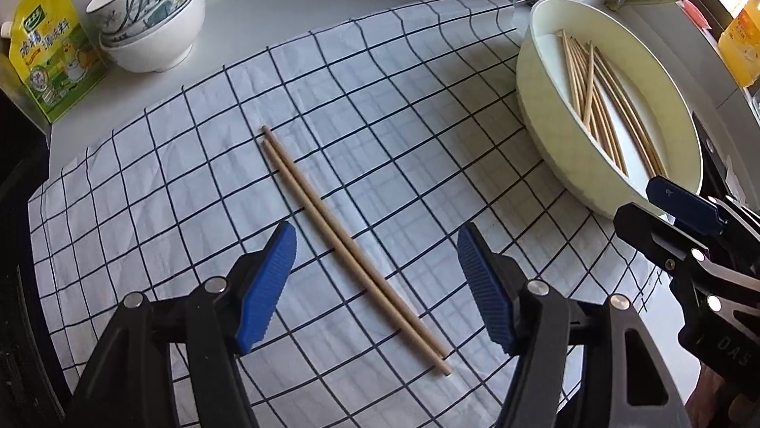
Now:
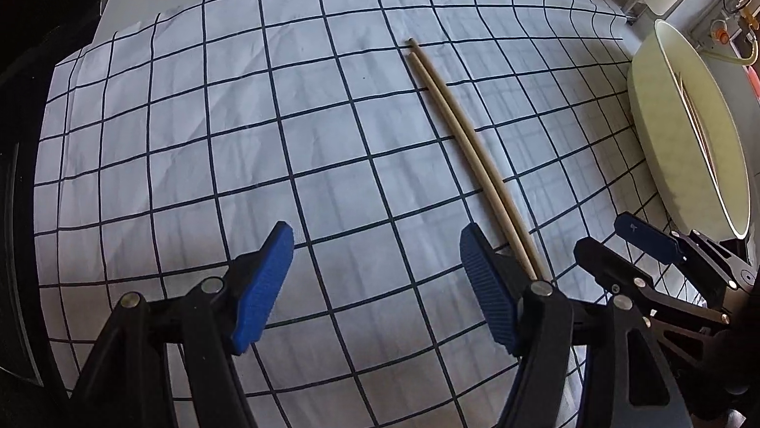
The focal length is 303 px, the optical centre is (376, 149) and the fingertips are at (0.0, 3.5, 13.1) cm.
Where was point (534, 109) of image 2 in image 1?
[389, 155]
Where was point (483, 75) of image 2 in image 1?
[331, 139]
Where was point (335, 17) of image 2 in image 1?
[203, 125]
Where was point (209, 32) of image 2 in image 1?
[122, 160]
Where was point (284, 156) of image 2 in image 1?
[185, 251]
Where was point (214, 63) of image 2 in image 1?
[130, 187]
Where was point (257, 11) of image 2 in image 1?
[149, 135]
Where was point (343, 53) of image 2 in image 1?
[213, 156]
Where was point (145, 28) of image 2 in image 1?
[80, 164]
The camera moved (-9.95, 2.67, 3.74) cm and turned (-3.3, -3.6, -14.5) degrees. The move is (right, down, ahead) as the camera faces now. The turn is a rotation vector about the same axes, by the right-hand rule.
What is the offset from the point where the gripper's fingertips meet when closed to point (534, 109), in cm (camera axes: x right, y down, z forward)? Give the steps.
Same point in image 1: (389, 155)
Lens distortion: too large to triangulate
Depth by eye ~ 21.7 cm
Right of the camera ~ 12.6 cm
Down from the camera ~ -3.2 cm
From the fingertips = (right, down, depth) - fingertips = (12.6, -3.2, 21.7) - (0.0, 3.5, 13.1) = (12.6, -6.7, 8.6) cm
Would the fingertips close on that exact spot? no
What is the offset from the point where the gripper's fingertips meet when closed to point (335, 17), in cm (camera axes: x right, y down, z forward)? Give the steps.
Same point in image 1: (203, 125)
Lens distortion: too large to triangulate
Depth by eye ~ 21.4 cm
Right of the camera ~ -3.2 cm
Down from the camera ~ -10.1 cm
From the fingertips = (right, down, depth) - fingertips = (-3.2, -10.1, 21.4) - (0.0, 3.5, 13.1) = (-3.2, -13.6, 8.3) cm
Would the fingertips close on that exact spot? no
